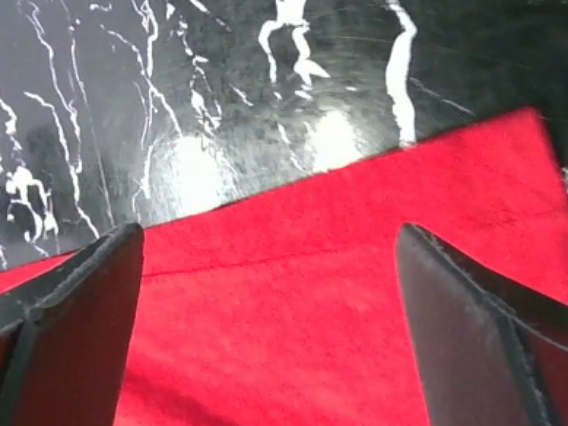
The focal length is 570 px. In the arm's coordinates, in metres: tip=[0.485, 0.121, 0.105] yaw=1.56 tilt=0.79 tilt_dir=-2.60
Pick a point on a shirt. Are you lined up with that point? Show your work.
Shirt: pixel (313, 361)
Spot straight below the gripper: (376, 167)
Error right in the image ≈ -0.029 m
Error up in the image ≈ -0.094 m
Image right, in the arm's axes = (cos(yaw), sin(yaw)) = (cos(1.56), sin(1.56)) = (0.011, 1.000)
Image up, in the arm's axes = (-sin(yaw), cos(yaw)) = (-1.000, 0.011)
Move = error right * image right + error up * image up = -0.029 * (0.011, 1.000) + (-0.094) * (-1.000, 0.011) = (0.094, -0.030) m
New position = tip + move = (0.485, 0.121) + (0.094, -0.030) = (0.579, 0.091) m
Length of the move = sqrt(0.094^2 + (-0.030)^2) = 0.099 m
Lined up (within 0.02 m)? 0.099 >= 0.02, so no
